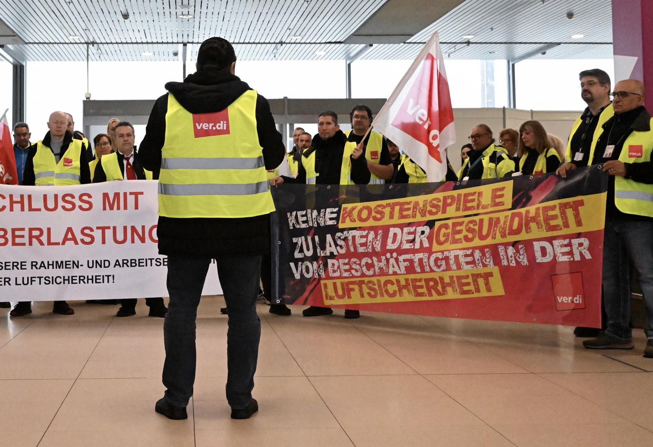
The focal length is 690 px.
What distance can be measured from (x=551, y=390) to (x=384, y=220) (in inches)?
78.4

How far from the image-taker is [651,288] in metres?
4.12

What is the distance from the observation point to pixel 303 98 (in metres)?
13.4

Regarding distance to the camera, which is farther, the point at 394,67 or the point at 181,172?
the point at 394,67

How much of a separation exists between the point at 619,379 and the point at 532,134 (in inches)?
103

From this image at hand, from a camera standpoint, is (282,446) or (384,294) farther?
(384,294)

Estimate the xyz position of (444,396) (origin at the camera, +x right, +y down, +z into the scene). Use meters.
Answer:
(0.54, 0.78, 3.14)

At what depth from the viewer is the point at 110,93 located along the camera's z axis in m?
14.8

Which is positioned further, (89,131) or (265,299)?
(89,131)

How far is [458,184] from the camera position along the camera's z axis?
465cm

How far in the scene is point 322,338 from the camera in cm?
453

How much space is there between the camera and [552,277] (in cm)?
427

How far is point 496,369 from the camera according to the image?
3.68 m

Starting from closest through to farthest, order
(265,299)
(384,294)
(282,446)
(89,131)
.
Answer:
(282,446) → (384,294) → (265,299) → (89,131)

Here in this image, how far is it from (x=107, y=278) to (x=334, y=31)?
9.06 metres

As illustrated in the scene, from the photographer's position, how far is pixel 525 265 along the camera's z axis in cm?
436

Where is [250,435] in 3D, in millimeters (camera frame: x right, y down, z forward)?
(-284, 797, 2607)

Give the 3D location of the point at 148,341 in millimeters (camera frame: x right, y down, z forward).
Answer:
(-1135, 754, 4421)

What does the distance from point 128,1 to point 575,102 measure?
9.89m

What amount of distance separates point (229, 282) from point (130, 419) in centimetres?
68

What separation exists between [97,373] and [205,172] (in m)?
1.45

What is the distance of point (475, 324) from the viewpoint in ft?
16.7

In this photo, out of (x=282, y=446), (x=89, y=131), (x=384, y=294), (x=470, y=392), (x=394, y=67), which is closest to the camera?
(x=282, y=446)
